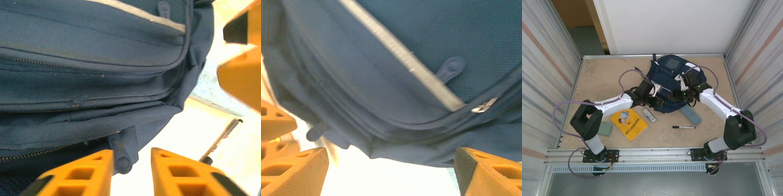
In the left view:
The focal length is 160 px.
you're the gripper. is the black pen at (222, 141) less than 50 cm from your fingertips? yes
